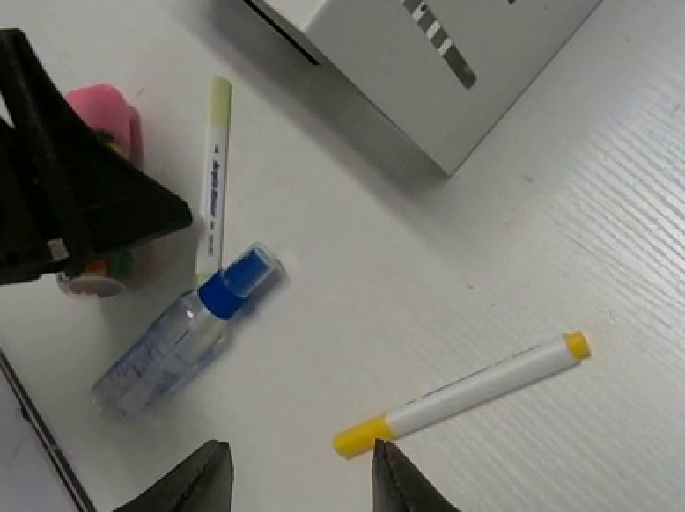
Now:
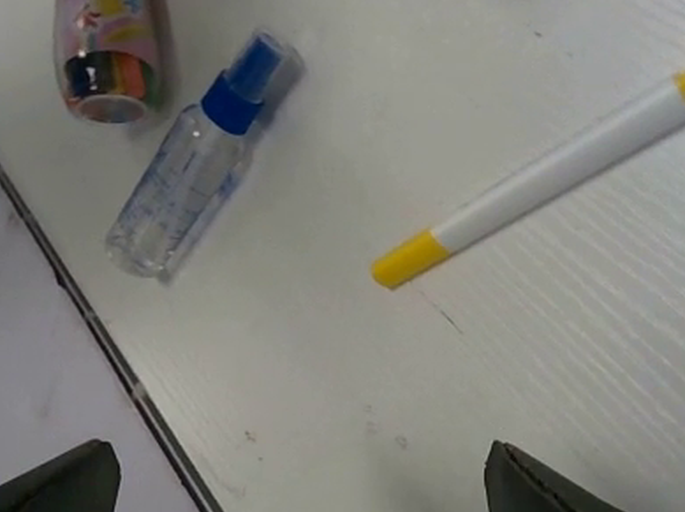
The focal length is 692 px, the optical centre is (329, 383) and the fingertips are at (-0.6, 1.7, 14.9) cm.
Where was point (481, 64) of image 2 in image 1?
[428, 300]
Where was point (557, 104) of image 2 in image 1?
[483, 338]
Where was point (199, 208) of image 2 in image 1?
[180, 372]
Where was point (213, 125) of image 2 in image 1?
[205, 310]
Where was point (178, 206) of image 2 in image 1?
[161, 368]
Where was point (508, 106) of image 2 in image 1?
[447, 334]
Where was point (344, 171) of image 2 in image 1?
[313, 361]
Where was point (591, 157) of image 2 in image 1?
[506, 381]
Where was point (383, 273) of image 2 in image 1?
[342, 446]
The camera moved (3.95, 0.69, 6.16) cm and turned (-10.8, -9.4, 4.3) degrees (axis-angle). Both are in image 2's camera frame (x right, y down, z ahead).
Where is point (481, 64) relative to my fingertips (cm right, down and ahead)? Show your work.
Match in image 1: (428, 300)
Lens distortion: small
Corrected for the turn = (428, 300) rotated by (10.8, 9.4, -4.3) degrees = (543, 144)
Shift in y = 144 - 64 = 80 px
Pixels from centre = 144 - 383 = -239 px
Depth = (focal length × move down - pixels from centre × move ahead) / shift = (692 × 0.69 - (-239) × 6.16) / 80 = (477.48 - (-1472.24)) / 80 = 1949.72 / 80 = 24.4 cm
Right of the camera ≈ 5.4 cm
Down from the camera ≈ -11.4 cm
From the fingertips = (right, down, depth) - fingertips = (5.4, -11.4, 24.4) - (-0.6, 1.7, 14.9) = (6.0, -13.1, 9.5) cm
Would closing now pinch that exact spot? no
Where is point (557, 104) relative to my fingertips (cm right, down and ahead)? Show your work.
Match in image 1: (483, 338)
Lens distortion: small
Corrected for the turn = (483, 338) rotated by (10.8, 9.4, -4.3) degrees = (606, 180)
Shift in y = 180 - 104 = 76 px
Pixels from centre = 180 - 383 = -203 px
Depth = (focal length × move down - pixels from centre × move ahead) / shift = (692 × 0.69 - (-203) × 6.16) / 76 = (477.48 - (-1250.48)) / 76 = 1727.96 / 76 = 22.7 cm
Right of the camera = (x - centre x) × depth / focal length = (557 - 329) × 22.7 / 692 = 7.5 cm
Down from the camera = (y - centre y) × depth / focal length = (104 - 383) × 22.7 / 692 = -9.2 cm
From the fingertips = (right, down, depth) - fingertips = (7.5, -9.2, 22.7) - (-0.6, 1.7, 14.9) = (8.1, -10.9, 7.8) cm
Would closing now pinch that exact spot? no
